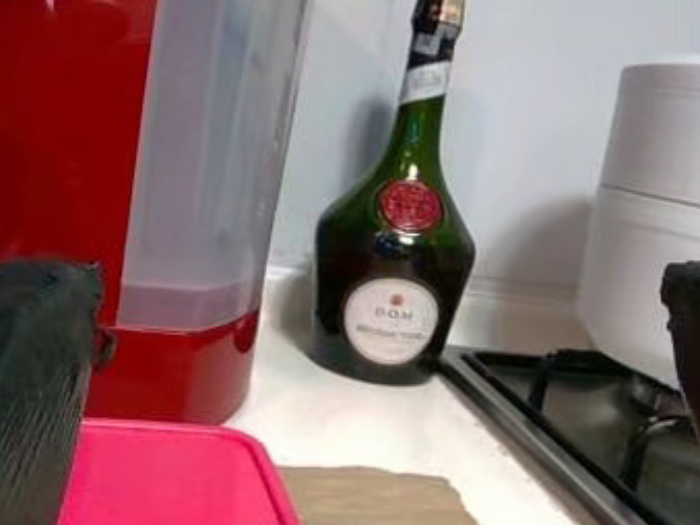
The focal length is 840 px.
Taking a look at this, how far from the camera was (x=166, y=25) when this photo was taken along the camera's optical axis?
0.336 m

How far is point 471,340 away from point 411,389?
0.383 ft

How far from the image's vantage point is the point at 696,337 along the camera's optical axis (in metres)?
0.096

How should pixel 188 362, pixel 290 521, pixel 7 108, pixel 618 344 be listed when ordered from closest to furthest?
pixel 290 521 < pixel 7 108 < pixel 188 362 < pixel 618 344

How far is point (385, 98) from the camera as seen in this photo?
583 mm

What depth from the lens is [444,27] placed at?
496 millimetres

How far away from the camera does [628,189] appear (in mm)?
468

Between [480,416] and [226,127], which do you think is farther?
[480,416]

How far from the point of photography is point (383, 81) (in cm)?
58.1

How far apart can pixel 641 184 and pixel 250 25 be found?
9.23 inches

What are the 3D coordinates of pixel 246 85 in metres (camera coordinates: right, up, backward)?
(-0.047, 0.079, -0.364)

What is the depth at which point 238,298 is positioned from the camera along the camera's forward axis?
39.6 cm

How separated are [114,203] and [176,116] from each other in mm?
45

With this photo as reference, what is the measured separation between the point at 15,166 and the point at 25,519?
29.1cm

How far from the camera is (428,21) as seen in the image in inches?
19.47

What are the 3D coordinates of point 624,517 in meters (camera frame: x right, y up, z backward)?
(0.114, -0.106, -0.361)

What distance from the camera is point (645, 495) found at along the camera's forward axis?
0.389 metres

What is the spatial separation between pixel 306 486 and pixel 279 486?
0.155 metres

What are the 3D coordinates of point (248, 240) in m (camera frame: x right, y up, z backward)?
(-0.049, 0.011, -0.392)

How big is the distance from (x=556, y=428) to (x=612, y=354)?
0.189ft

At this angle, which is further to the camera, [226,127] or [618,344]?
[618,344]

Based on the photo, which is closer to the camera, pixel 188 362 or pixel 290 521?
pixel 290 521

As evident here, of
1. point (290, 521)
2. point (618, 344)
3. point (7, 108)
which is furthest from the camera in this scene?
point (618, 344)
